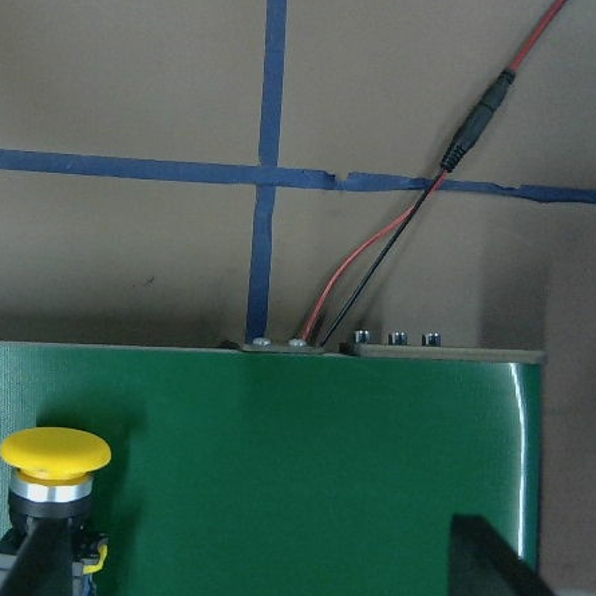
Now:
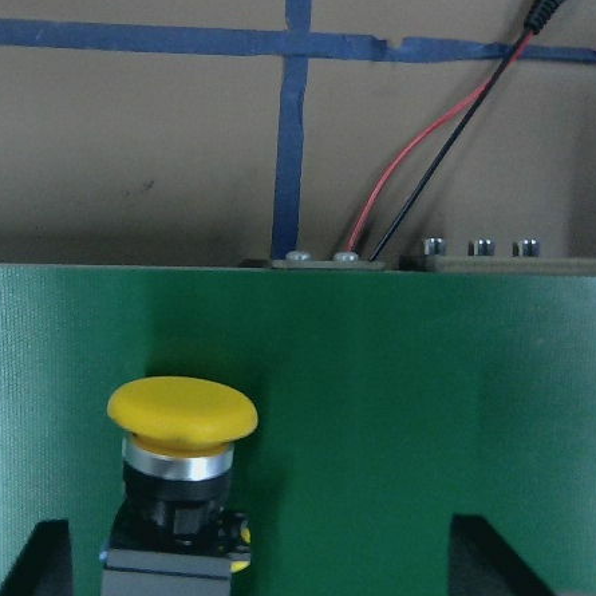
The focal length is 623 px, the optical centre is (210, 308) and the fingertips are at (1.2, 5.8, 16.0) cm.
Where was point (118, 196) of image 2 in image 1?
[126, 288]
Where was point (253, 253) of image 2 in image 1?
[231, 336]
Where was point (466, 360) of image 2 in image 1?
[377, 426]
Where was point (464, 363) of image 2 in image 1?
[374, 428]
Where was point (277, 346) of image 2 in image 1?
[231, 410]
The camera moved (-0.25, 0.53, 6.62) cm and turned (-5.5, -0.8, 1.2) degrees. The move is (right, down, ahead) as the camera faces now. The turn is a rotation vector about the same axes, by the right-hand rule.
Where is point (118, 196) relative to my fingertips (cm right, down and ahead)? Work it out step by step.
Same point in image 1: (126, 288)
Lens distortion: small
Without the rotation = (126, 288) rotated by (5.5, 0.8, -1.2) degrees = (133, 230)
Shift in y = 230 - 196 = 34 px
Pixels from centre = 230 - 308 = -78 px
Depth = (focal length * move down - pixels from centre * move ahead) / shift = (623 * 0.53 - (-78) * 6.62) / 34 = (330.19 - (-516.36)) / 34 = 846.55 / 34 = 24.9 cm
Right of the camera = (x - centre x) * depth / focal length = (118 - 210) * 24.9 / 623 = -3.7 cm
Down from the camera = (y - centre y) * depth / focal length = (196 - 308) * 24.9 / 623 = -4.5 cm
Offset = (right, down, depth) - fingertips = (-3.7, -4.5, 24.9) - (1.2, 5.8, 16.0) = (-4.9, -10.3, 8.9) cm
Is that point where the fingertips would close? no
